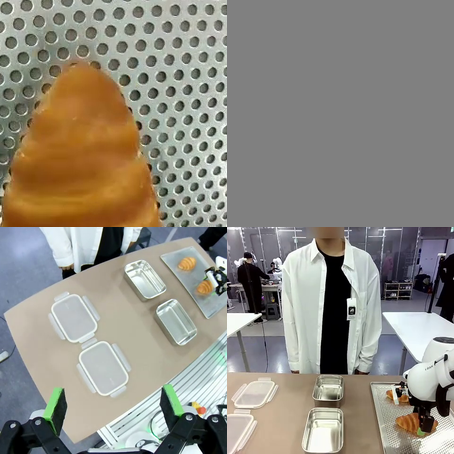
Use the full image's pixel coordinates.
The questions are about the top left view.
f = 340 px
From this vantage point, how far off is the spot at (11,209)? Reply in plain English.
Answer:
Depth: 12.1 centimeters.
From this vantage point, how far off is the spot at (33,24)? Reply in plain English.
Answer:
Depth: 13.2 centimeters.
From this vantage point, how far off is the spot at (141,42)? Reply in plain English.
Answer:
Depth: 14.4 centimeters.
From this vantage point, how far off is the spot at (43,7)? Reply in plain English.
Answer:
Depth: 13.2 centimeters.
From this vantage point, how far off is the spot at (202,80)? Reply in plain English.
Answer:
Depth: 15.1 centimeters.
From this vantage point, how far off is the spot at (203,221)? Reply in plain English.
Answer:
Depth: 17.3 centimeters.
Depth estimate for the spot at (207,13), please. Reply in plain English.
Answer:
About 14.6 centimeters from the camera.
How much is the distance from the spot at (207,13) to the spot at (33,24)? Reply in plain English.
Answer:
I get 7.6 centimeters.
